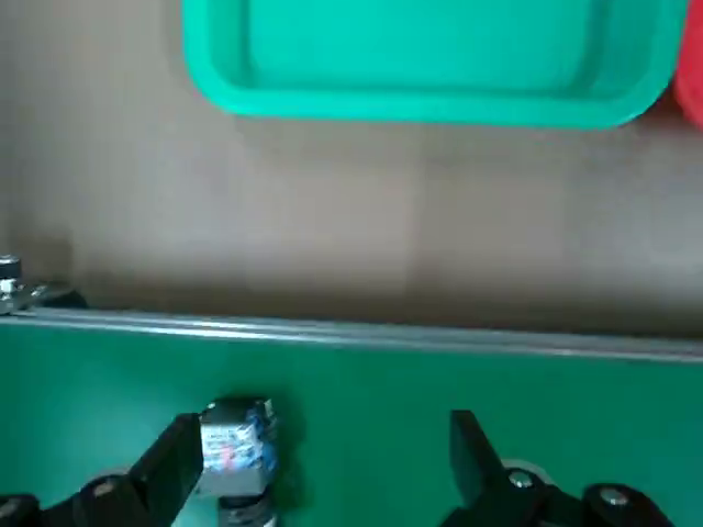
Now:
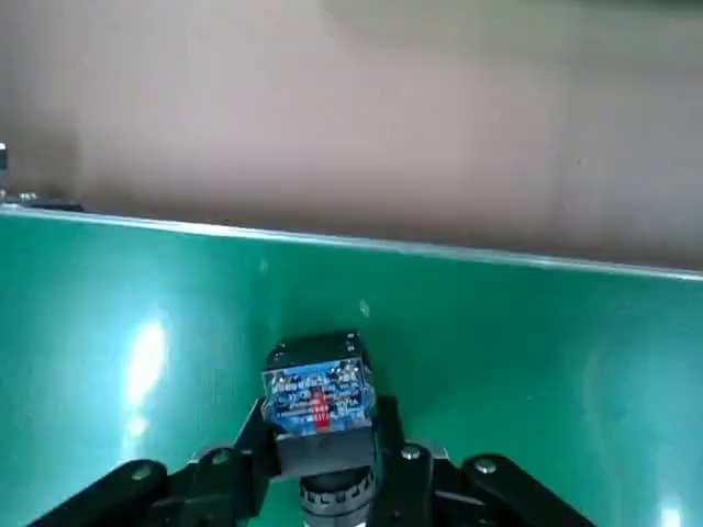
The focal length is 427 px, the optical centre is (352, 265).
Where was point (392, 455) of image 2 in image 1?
on the gripper
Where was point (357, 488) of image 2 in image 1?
[253, 506]
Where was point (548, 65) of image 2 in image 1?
[419, 166]
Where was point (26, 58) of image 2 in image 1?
[29, 184]
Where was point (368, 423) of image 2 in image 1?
[256, 466]
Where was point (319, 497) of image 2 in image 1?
[228, 509]
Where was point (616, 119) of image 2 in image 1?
[477, 204]
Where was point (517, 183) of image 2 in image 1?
[403, 258]
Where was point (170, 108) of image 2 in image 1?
[134, 214]
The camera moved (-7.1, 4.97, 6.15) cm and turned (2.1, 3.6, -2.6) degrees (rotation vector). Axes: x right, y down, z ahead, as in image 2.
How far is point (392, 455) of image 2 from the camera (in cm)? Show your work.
In image 1: it moves with the camera, so can't triangulate
Estimated depth ≈ 10.8 cm
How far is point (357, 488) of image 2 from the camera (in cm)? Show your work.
In image 1: (253, 506)
Lens distortion: small
Corrected for the turn = (253, 506) rotated by (-2.1, -3.6, 2.6) degrees = (210, 526)
Disparity in x = 210 - 357 = -147 px
Pixels from centre = 210 - 352 = -142 px
Depth = (focal length * move right - pixels from centre * move ahead) / disparity = (427 * (-7.1) - (-142) * 6.15) / (-147) = (-3031.7 - (-873.3)) / (-147) = -2158.4 / (-147) = 14.7 cm
